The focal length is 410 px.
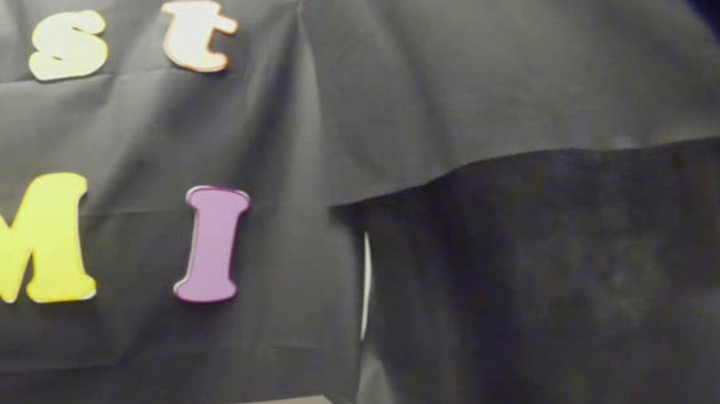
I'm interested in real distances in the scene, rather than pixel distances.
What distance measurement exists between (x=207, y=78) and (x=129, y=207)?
1.367 ft

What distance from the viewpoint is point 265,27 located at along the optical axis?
1046 mm

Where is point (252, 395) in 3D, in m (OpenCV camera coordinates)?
(-0.231, 0.528, 0.859)

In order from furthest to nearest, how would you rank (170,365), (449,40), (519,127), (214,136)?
(214,136)
(170,365)
(449,40)
(519,127)

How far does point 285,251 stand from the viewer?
3.106 ft

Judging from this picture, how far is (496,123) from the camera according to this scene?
1.891ft

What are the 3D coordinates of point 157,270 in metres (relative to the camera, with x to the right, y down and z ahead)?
(-0.427, 0.163, 0.789)

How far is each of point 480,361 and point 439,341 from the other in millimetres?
114

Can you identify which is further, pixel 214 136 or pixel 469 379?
pixel 214 136

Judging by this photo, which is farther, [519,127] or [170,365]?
[170,365]

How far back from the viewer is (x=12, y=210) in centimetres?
62.5

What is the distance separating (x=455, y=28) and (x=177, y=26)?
0.688m

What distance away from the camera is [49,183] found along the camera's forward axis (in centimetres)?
68.0

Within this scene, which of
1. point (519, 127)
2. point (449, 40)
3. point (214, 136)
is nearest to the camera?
point (519, 127)

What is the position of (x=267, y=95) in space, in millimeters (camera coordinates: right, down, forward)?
(-208, -312, 998)

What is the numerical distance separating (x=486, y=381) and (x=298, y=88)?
87.9 cm

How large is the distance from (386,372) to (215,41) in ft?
3.338

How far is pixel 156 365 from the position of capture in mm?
752

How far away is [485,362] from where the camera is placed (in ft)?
2.172

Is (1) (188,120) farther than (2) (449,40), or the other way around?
(1) (188,120)

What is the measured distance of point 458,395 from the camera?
700 millimetres

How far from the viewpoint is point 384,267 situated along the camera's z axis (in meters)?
0.929

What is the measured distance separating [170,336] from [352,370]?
1.423ft
